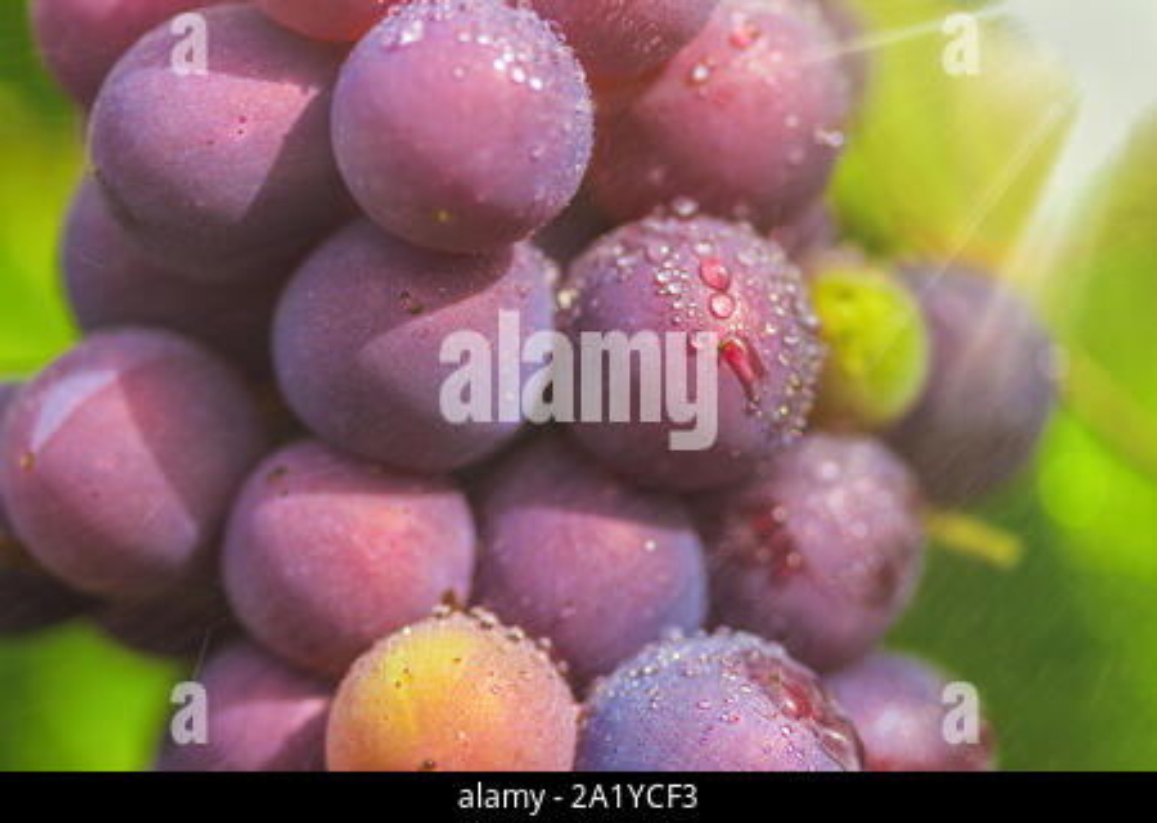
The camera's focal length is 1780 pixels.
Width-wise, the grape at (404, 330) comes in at 1.8 cm.
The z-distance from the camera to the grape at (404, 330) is 10.9 cm.
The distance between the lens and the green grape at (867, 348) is 12.8 cm.
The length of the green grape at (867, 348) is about 1.2 cm.
